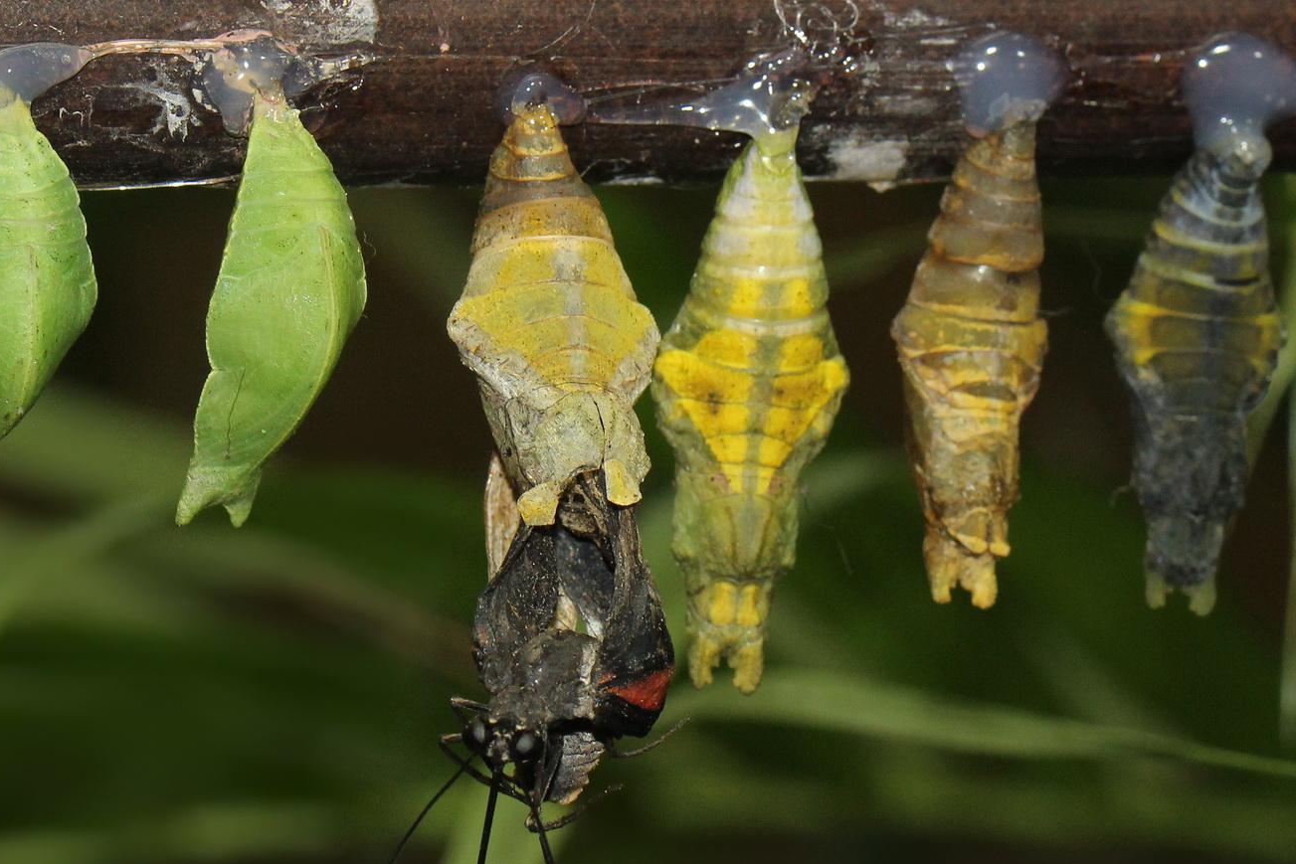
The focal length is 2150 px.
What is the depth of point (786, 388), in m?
0.150
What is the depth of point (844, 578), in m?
0.208
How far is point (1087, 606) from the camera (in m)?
0.206
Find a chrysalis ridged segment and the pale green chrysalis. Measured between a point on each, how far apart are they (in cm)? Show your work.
Chrysalis ridged segment: pixel (747, 404), depth: about 15.0 cm
Pale green chrysalis: pixel (270, 287), depth: about 14.6 cm
Difference across the image: about 3.4 cm
Depth difference = 15.0 - 14.6 = 0.4 cm
Total distance = sqrt(difference across the image^2 + depth difference^2) = sqrt(3.4^2 + 0.4^2) = 3.4 cm
